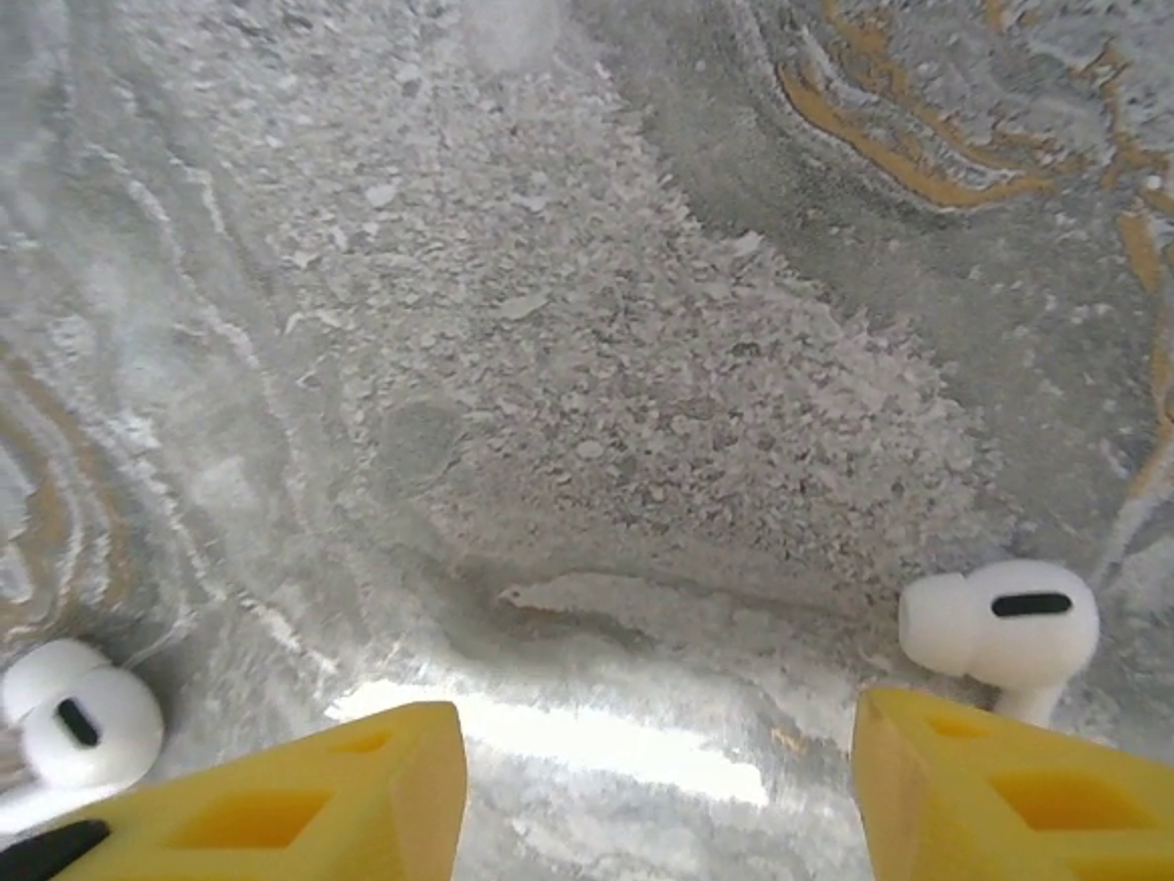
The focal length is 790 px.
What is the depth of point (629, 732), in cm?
11.1
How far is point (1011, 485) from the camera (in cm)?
10.0
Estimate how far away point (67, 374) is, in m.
0.109
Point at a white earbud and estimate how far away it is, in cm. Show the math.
Pixel: (1013, 625)
Opposite edges: (929, 578), (1080, 669)
Apparent size = √((1080 − 929)² + (669 − 578)²) = 176 px
Physical size ≈ 2.2 cm
Distance from the camera = focal length × physical size ÷ apparent size = 790 × 2.2 ÷ 176 = 9.9 cm
